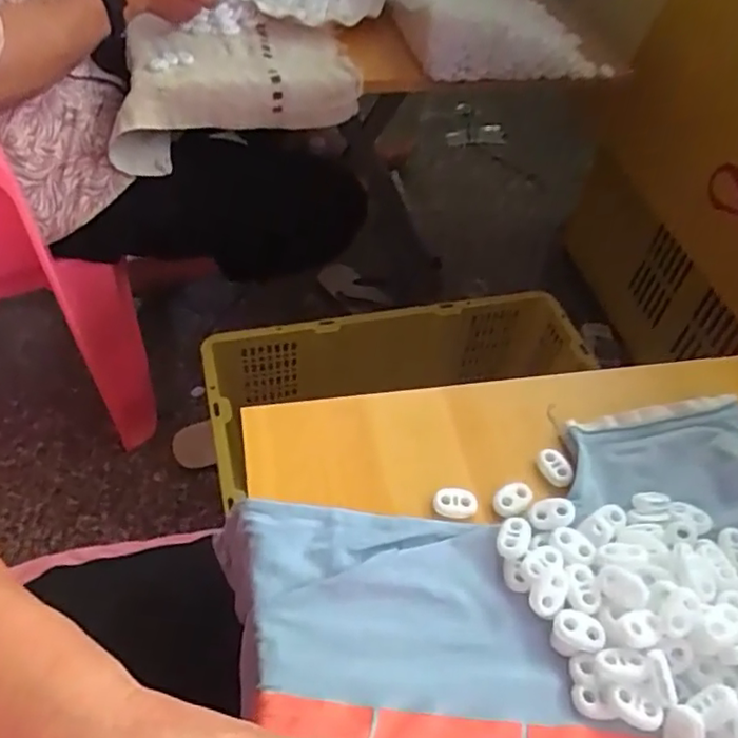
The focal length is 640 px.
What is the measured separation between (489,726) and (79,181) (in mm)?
664

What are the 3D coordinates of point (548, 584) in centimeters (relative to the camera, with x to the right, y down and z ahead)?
(8.2, 9.9, 29.5)

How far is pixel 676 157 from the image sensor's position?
3.936 feet

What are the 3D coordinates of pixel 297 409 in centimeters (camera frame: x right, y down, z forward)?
(-4.2, 2.4, 37.6)

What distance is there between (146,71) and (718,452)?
63.6cm

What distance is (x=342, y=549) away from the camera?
311 mm

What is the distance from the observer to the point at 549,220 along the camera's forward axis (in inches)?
56.18

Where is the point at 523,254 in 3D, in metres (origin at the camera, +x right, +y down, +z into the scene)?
(0.355, -0.263, 1.481)

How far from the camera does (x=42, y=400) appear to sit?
3.791 ft

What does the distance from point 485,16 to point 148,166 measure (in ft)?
1.30

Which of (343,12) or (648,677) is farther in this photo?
(343,12)

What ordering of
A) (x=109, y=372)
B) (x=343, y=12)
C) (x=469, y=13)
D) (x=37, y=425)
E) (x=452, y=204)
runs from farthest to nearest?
(x=452, y=204) → (x=37, y=425) → (x=109, y=372) → (x=343, y=12) → (x=469, y=13)

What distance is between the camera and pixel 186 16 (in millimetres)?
746

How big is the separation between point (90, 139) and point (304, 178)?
0.24m

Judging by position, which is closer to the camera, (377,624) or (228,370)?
(377,624)

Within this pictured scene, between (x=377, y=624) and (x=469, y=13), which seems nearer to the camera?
(x=377, y=624)

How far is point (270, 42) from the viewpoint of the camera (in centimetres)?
75.5

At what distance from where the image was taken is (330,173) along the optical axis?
2.669ft

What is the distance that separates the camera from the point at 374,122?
101.8cm

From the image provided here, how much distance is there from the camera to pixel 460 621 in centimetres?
29.7

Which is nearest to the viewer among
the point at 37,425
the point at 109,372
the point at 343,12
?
the point at 343,12

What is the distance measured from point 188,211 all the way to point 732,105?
2.965 feet

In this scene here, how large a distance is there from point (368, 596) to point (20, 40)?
21.36 inches
